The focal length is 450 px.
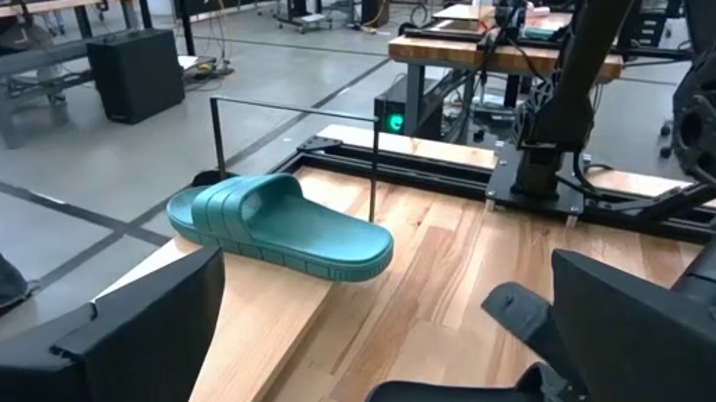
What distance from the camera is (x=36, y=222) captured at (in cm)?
224.7

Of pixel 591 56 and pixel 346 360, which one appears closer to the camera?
pixel 346 360

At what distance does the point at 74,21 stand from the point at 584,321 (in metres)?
4.469

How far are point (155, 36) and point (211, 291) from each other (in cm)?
379.4

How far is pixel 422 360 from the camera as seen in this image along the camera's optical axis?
1.411 ft

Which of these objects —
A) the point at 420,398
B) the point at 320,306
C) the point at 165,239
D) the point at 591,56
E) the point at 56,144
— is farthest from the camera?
the point at 56,144

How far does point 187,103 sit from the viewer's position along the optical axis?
3760 millimetres

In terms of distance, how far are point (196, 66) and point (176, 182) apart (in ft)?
7.048

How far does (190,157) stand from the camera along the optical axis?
2.879 metres

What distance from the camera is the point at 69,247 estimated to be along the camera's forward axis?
6.768 ft

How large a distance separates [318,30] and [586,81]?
611.0cm

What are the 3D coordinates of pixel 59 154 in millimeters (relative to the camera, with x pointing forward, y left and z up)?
(2926, 1965, 308)

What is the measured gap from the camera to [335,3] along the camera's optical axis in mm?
6036

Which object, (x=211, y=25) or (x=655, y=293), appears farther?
(x=211, y=25)

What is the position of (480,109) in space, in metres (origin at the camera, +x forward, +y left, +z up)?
(2.813, -0.765, 0.570)

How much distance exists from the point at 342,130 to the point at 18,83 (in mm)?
3382

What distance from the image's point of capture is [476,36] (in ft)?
5.714

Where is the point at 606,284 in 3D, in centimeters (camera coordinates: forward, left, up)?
(8.6, -4.7, -1.6)

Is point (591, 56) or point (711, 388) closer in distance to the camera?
point (711, 388)

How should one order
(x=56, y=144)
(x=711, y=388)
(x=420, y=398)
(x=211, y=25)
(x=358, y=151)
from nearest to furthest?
(x=711, y=388) < (x=420, y=398) < (x=358, y=151) < (x=56, y=144) < (x=211, y=25)

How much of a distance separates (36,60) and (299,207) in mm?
3424

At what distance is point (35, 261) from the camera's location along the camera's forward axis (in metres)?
1.974

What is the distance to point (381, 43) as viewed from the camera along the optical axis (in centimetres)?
551.5
